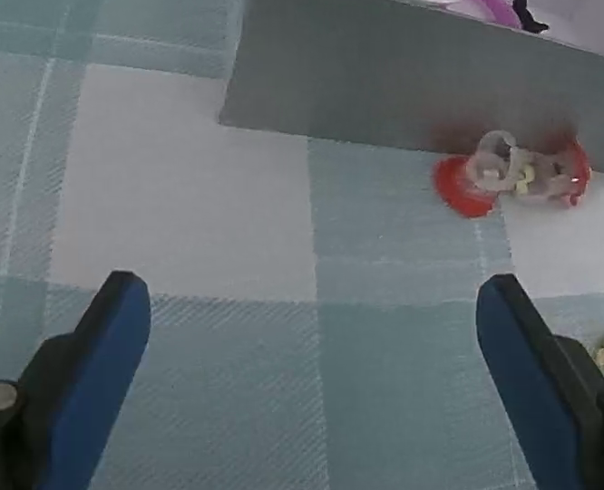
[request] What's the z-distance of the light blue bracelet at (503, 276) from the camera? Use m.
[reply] Not in frame
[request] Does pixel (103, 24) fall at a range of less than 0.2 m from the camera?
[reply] Yes
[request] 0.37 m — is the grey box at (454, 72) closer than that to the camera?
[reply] Yes
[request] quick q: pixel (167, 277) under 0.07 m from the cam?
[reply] No
